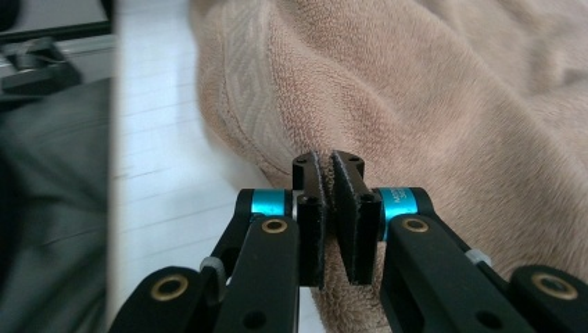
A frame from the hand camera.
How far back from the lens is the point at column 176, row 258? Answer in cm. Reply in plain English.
From the lens, the point at column 176, row 258 is about 18.7 centimeters away.
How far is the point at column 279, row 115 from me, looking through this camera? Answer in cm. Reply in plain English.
The point at column 279, row 115 lies at roughly 13.2 centimeters from the camera.
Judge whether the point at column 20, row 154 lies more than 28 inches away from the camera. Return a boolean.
false
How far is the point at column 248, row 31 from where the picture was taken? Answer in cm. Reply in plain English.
The camera is separated from the point at column 248, row 31 by 16.1 centimeters.
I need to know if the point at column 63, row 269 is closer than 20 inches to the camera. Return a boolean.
true
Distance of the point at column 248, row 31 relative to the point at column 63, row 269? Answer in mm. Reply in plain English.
Straight-line distance, the point at column 63, row 269 to the point at column 248, row 31: 257 millimeters.
